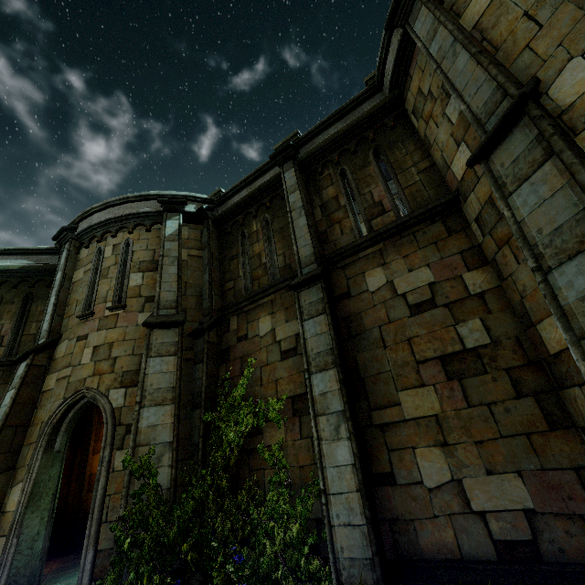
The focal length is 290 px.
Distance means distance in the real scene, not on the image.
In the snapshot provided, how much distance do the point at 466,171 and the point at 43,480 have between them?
1111 cm

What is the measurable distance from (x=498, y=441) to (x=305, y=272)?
4.66 meters

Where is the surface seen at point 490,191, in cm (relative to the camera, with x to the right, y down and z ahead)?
(333, -170, 493)

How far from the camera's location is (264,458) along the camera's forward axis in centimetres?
595

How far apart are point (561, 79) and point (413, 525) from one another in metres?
6.41

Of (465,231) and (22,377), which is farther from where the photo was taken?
(22,377)

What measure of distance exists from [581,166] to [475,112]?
230 centimetres

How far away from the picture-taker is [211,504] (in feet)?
19.7

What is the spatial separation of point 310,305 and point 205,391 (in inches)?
134

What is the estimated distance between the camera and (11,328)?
399 inches

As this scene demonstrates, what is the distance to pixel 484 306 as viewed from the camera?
16.0ft

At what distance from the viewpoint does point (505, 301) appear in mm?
4734

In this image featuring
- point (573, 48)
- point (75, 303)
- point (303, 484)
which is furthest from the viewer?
point (75, 303)

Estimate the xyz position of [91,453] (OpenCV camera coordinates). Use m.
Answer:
(-8.11, 6.52, 11.82)

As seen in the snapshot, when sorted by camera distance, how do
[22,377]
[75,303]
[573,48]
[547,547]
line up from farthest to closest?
[75,303]
[22,377]
[573,48]
[547,547]

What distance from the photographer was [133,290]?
343 inches

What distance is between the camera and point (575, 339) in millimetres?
2971

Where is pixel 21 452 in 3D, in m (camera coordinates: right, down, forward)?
(-6.60, 3.91, 7.12)

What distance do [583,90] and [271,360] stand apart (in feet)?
22.1

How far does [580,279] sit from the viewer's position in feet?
9.75

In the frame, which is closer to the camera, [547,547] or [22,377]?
[547,547]

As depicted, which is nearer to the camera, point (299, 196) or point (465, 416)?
point (465, 416)

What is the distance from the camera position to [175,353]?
7.32m
